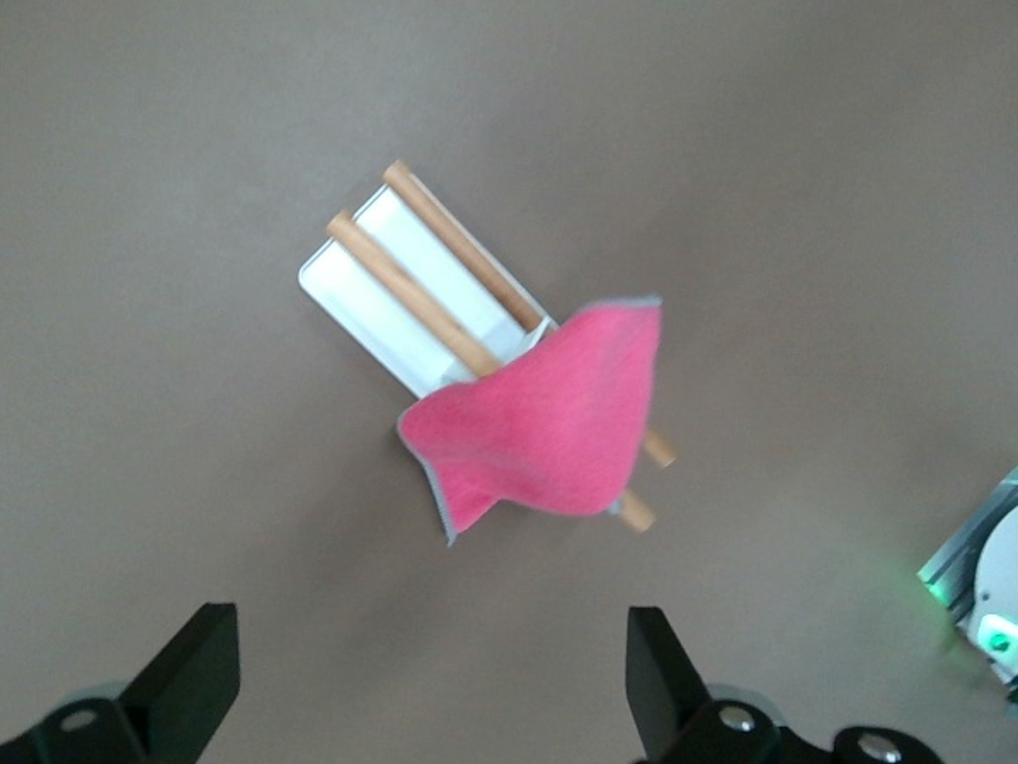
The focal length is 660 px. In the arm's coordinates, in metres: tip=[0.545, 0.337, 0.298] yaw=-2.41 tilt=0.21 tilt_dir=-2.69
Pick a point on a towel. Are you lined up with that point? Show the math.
Towel: at (549, 422)
Spot straight below the gripper: (375, 399)
Gap right in the image ≈ 0.080 m
Gap up in the image ≈ 0.010 m (measured parallel to the ground, though from here the point appears below the landing spot)
Image right, in the arm's axes = (cos(yaw), sin(yaw)) = (cos(-2.41), sin(-2.41)) = (-0.744, -0.668)
Image up, in the arm's axes = (-sin(yaw), cos(yaw)) = (0.668, -0.744)
Move = gap right × image right + gap up × image up = 0.080 × (-0.744, -0.668) + 0.010 × (0.668, -0.744) = (-0.053, -0.061) m
Target = tip + move = (0.545, 0.337) + (-0.053, -0.061) = (0.492, 0.276) m
Length of the move = √((-0.053)² + (-0.061)²) = 0.081 m
Lined up (within 0.02 m)? 0.081 ≥ 0.02, so no
